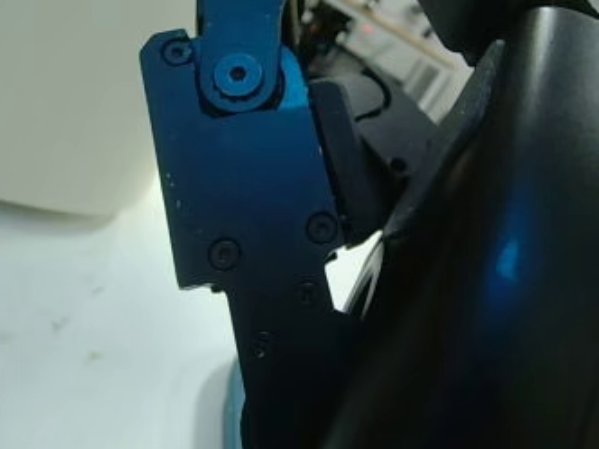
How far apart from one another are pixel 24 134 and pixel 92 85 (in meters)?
0.034

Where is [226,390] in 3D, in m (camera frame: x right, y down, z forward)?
(-0.028, 0.065, 0.235)

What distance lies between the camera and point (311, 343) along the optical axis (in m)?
0.076

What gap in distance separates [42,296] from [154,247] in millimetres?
63

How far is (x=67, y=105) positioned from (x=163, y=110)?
177mm

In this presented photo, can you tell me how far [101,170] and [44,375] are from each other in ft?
0.293

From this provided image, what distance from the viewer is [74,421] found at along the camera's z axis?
0.648ft

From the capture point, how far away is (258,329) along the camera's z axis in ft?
0.252

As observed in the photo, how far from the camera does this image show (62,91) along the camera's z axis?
0.745ft

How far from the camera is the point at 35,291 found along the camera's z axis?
0.231 meters

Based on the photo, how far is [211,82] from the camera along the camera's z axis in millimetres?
74

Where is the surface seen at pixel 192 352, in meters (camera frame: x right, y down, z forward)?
(-0.043, 0.051, 0.243)

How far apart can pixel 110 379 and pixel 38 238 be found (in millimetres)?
76

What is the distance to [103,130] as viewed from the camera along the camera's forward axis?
24.3cm

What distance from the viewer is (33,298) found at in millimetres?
228

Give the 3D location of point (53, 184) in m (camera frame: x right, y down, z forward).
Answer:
(-0.106, -0.018, 0.250)

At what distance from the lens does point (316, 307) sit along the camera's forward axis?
76 millimetres

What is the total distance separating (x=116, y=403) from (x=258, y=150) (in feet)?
0.534
